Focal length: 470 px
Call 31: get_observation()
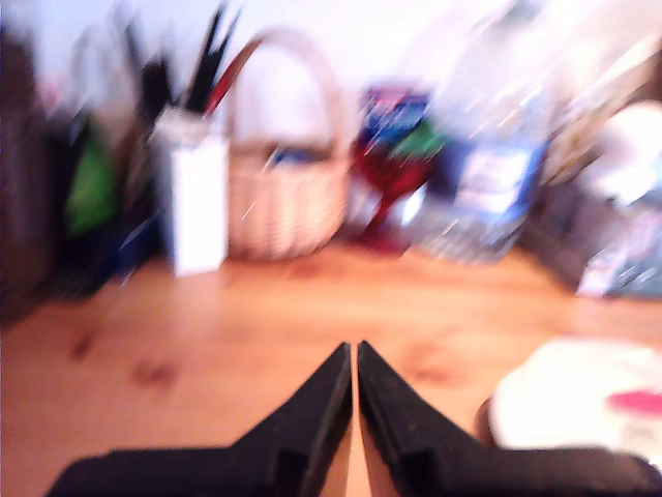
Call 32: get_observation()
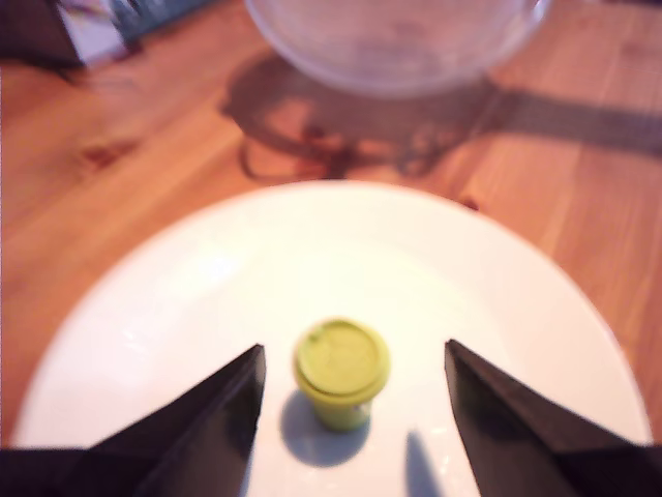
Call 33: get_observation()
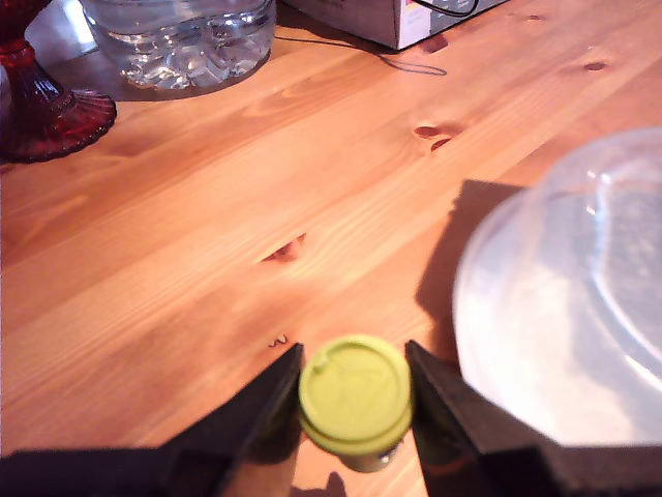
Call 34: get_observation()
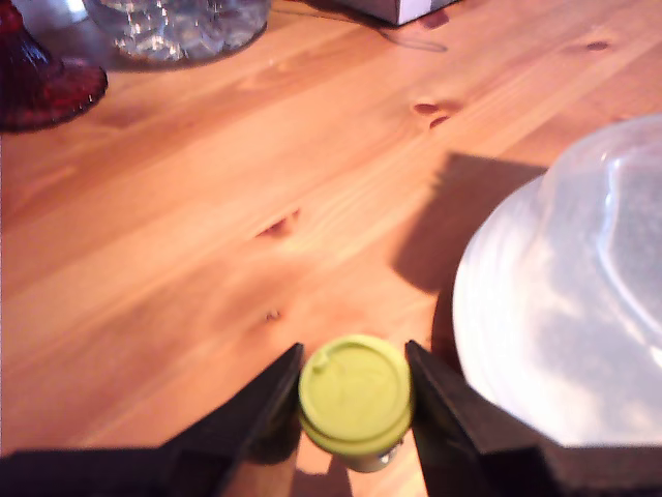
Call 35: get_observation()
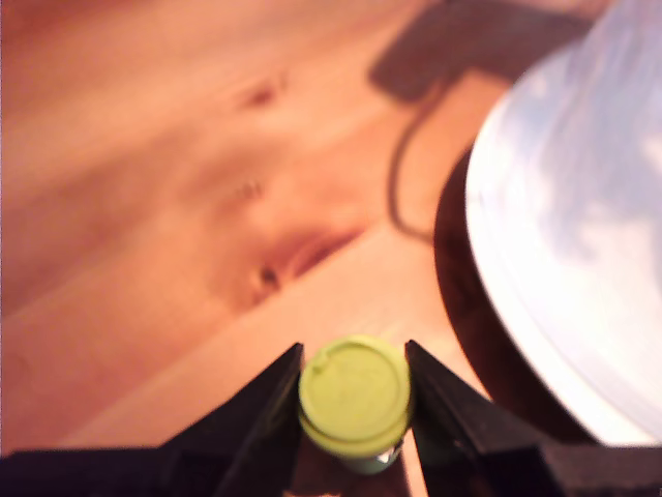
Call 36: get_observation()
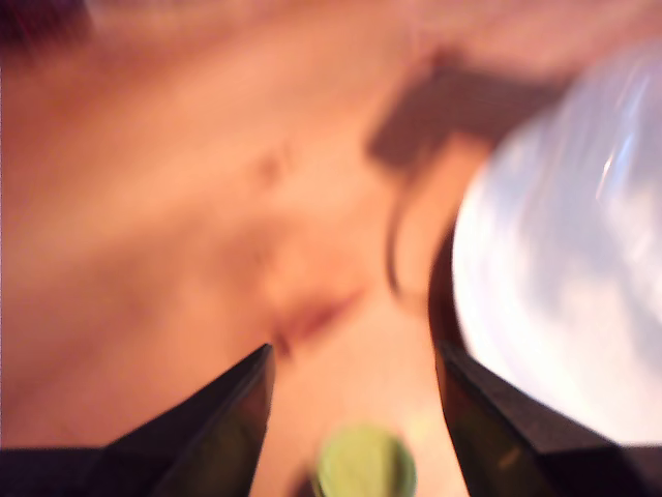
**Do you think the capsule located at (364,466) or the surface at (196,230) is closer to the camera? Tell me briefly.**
Looks like the capsule located at (364,466).

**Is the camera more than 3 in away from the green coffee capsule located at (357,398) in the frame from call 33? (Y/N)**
Y

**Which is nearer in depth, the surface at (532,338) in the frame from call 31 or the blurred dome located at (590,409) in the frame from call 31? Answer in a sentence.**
I'd say the blurred dome located at (590,409) in the frame from call 31.

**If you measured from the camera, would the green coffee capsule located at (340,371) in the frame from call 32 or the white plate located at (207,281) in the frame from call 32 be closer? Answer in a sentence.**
The nearer one is the green coffee capsule.

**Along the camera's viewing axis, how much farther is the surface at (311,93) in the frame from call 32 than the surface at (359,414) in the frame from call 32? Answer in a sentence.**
The surface at (311,93) in the frame from call 32 is farther by 7.1 in.

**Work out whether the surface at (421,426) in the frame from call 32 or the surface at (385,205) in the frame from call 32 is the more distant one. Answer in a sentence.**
The surface at (385,205) in the frame from call 32 is deeper.

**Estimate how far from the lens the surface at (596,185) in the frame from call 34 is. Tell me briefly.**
Approximately 9.6 in.

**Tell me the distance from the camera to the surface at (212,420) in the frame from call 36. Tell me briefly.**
Close to 3.5 in.

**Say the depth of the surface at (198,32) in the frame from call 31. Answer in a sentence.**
I'd estimate 25.3 in.

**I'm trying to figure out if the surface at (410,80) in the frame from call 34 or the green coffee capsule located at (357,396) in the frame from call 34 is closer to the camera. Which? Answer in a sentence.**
The green coffee capsule located at (357,396) in the frame from call 34 is closer.

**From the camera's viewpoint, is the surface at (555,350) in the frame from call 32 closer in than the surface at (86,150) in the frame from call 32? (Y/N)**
Y

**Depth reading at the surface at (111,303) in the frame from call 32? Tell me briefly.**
About 7.2 in.

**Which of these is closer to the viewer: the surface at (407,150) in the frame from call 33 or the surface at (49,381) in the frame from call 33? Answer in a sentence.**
The surface at (49,381) in the frame from call 33 is nearer the lens.

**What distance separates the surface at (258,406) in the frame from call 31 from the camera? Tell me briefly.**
Roughly 14.0 in from the viewpoint.

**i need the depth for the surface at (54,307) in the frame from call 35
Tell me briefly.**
Approximately 6.2 in.

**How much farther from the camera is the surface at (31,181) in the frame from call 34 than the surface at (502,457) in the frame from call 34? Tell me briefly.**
8.6 in farther.

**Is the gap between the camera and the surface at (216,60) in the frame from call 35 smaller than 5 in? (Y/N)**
N

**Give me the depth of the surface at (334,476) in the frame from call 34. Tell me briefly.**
6.9 in or so.

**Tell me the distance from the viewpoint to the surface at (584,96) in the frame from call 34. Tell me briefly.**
Close to 13.0 in.

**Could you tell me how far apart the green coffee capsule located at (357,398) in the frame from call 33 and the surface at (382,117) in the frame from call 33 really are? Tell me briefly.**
Best guess: 11.0 in.

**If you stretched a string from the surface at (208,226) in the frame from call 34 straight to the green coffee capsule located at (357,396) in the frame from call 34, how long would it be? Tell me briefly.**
Around 6.9 in, point to point.

